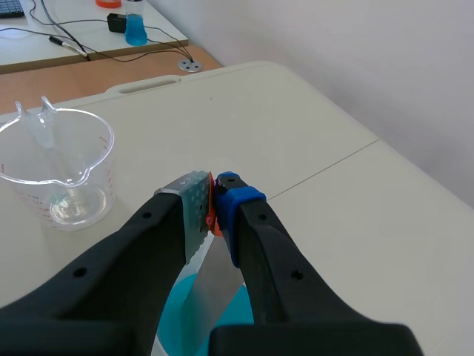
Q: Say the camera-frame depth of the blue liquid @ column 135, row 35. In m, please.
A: I'd say 0.901 m.
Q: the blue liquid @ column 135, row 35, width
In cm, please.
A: Around 5.6 cm across.
